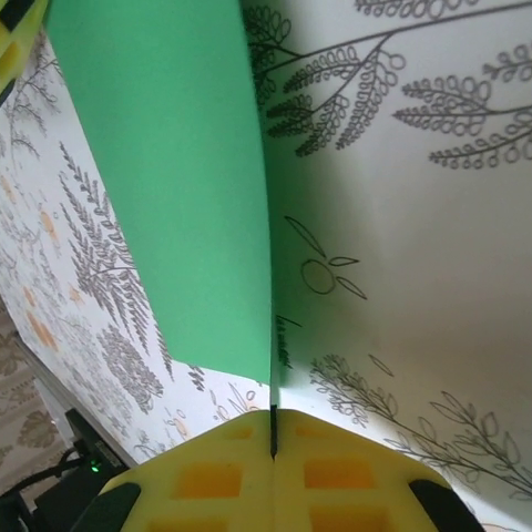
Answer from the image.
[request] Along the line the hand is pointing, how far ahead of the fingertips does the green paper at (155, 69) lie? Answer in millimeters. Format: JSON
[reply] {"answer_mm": 33}
